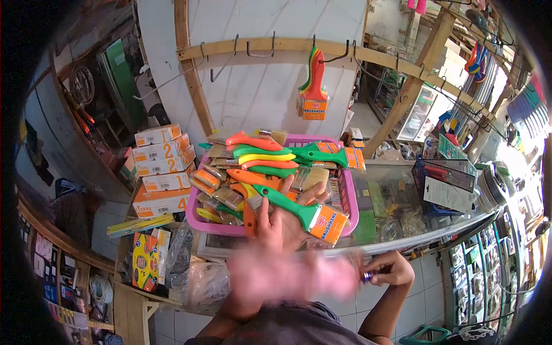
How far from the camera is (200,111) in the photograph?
54.5cm

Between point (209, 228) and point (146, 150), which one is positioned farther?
point (146, 150)

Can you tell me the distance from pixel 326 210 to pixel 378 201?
54.1cm

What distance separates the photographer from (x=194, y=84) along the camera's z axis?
45.2cm

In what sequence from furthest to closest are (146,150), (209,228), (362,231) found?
(362,231) > (146,150) > (209,228)

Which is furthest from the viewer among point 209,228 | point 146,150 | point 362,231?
point 362,231

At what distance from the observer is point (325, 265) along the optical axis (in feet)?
0.829

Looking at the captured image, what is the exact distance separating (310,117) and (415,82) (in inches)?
16.32

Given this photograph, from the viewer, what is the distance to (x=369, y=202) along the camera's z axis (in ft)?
2.365

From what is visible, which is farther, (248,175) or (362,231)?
(362,231)

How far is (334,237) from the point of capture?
31.5cm

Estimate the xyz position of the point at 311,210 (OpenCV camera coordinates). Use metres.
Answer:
(0.048, 0.064, 0.324)

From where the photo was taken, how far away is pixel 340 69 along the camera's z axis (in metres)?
0.446

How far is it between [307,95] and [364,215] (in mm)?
541

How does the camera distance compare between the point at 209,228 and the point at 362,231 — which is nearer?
the point at 209,228

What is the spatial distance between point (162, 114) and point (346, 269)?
0.847m

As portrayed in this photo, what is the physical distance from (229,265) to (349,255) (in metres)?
0.216

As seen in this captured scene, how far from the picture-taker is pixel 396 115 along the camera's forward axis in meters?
0.549

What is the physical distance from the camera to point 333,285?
240 mm

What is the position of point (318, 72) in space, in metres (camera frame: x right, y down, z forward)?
(0.074, -0.236, 0.346)

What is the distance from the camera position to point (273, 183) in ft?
1.310

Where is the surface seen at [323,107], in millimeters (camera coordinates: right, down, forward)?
(96, -178, 424)

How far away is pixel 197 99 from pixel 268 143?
336 millimetres
